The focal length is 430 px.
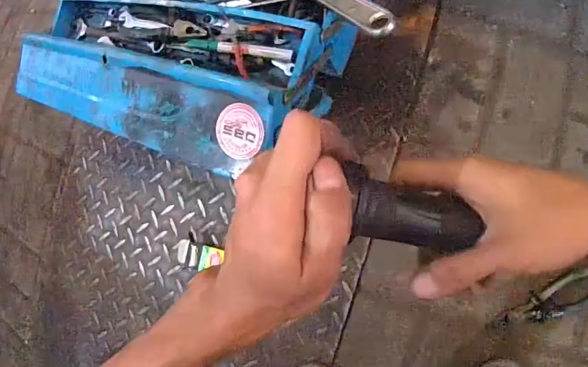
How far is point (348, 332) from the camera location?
1.812ft

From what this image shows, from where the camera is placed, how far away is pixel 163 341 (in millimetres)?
253

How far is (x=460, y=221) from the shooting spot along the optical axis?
229 mm

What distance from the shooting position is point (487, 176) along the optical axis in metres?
0.23

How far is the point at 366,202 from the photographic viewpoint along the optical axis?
0.22 m

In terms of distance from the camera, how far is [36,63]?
600mm

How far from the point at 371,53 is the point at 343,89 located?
6.9 centimetres

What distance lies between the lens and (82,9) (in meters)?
0.66

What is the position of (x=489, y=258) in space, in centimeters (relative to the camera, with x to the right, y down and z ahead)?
(11.0, 4.3, 22.0)

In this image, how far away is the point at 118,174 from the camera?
2.373ft

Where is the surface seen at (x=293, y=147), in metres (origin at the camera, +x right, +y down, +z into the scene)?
(0.000, -0.016, 0.196)

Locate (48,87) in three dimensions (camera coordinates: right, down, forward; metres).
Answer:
(-0.398, -0.153, 0.590)

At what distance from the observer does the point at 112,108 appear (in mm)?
526
